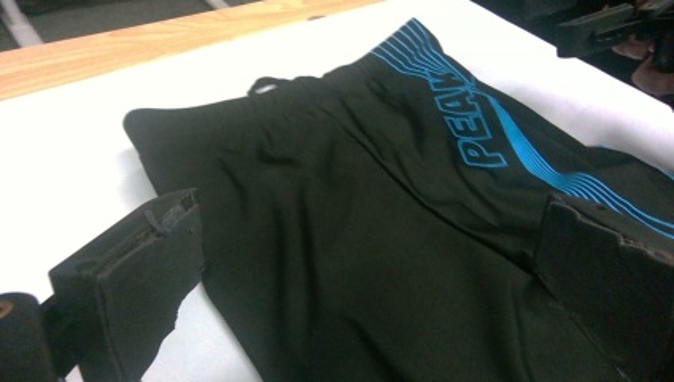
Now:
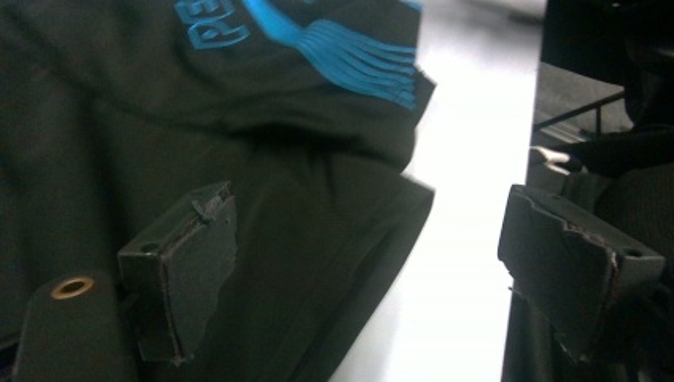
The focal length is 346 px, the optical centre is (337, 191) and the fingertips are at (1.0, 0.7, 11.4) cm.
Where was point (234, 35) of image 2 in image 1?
[495, 160]
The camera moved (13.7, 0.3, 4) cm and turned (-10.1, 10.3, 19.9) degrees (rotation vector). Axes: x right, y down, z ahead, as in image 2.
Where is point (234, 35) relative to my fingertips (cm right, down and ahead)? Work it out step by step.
Same point in image 1: (495, 160)
Lens distortion: small
Corrected for the turn = (495, 160) rotated by (10.1, -10.3, -19.9) degrees = (401, 60)
Disparity in x = 401 - 234 = 167 px
Pixels from centre = 401 - 337 = 64 px
Depth = (focal length * move right - pixels from centre * move ahead) / disparity = (346 * 13.7 - 64 * 4) / 167 = (4740.2 - 256) / 167 = 4484.2 / 167 = 26.9 cm
Right of the camera = (x - centre x) * depth / focal length = (234 - 337) * 26.9 / 346 = -8.0 cm
Down from the camera = (y - centre y) * depth / focal length = (35 - 191) * 26.9 / 346 = -12.1 cm
Offset = (right, down, depth) - fingertips = (-8.0, -12.1, 26.9) - (1.0, 0.7, 11.4) = (-9.0, -12.8, 15.5) cm
Would closing now pinch that exact spot? no
